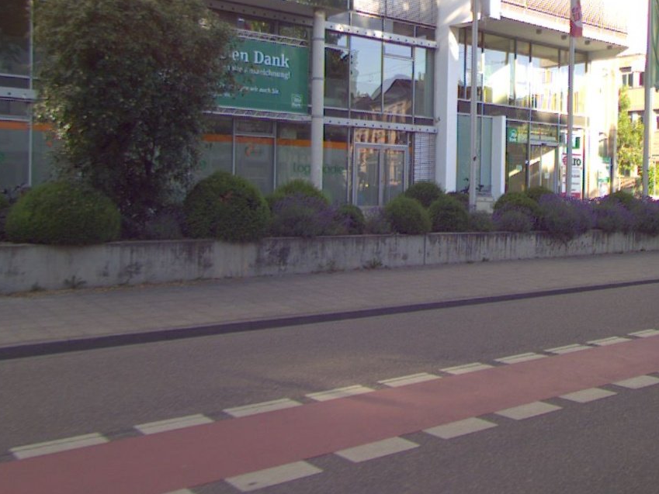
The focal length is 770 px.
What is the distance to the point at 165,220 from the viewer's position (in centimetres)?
1218

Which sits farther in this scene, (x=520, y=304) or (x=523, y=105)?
(x=523, y=105)

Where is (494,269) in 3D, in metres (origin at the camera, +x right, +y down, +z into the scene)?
(3.06, 0.40, 14.04)

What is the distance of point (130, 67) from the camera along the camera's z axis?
11276 mm

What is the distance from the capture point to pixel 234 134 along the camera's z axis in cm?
2298

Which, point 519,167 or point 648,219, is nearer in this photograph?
point 648,219

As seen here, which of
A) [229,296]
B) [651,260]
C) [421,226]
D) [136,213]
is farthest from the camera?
[651,260]

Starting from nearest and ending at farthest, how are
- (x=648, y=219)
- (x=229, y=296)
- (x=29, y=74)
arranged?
(x=229, y=296), (x=29, y=74), (x=648, y=219)

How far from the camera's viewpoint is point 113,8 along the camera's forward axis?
11.2 metres

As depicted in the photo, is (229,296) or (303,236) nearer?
(229,296)

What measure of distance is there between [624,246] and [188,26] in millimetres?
11561

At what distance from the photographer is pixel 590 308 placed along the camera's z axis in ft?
34.3

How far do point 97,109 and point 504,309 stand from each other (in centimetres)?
629

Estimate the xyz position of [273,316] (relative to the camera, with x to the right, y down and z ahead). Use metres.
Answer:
(-0.65, 0.80, 9.58)

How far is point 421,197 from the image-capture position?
53.8ft

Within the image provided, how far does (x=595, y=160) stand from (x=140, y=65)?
95.6 ft

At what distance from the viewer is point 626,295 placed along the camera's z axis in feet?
37.9

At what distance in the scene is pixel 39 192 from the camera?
1107 cm

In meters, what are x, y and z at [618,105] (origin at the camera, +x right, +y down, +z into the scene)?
(17.05, -8.03, 43.46)

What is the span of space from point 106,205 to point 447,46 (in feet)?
59.3

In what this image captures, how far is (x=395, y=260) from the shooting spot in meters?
14.2

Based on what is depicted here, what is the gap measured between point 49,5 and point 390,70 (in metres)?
18.8

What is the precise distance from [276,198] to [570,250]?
7.09 meters
